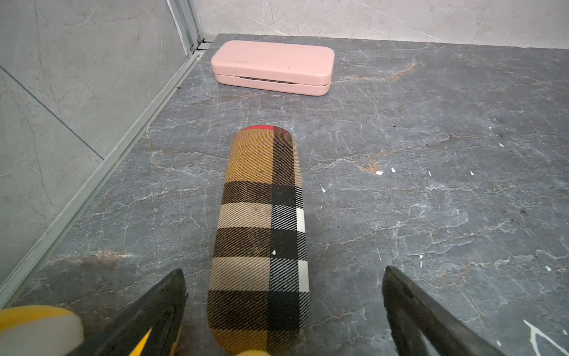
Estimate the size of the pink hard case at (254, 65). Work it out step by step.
Actual size ≈ 15.9 cm
Opposite edges: (210, 61), (332, 72)
Size in the image = √((332 - 210)² + (72 - 61)²) = 122 px
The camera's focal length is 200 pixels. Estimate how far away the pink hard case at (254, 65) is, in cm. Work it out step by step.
Distance from the camera = focal length × actual size / size in the image = 200 × 15.9 / 122 = 26.1 cm
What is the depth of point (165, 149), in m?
0.214
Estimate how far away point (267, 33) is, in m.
0.393
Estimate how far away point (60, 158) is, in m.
0.224
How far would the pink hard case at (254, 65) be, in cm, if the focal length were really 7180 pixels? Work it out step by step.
Distance from the camera = focal length × actual size / size in the image = 7180 × 15.9 / 122 = 935.8 cm
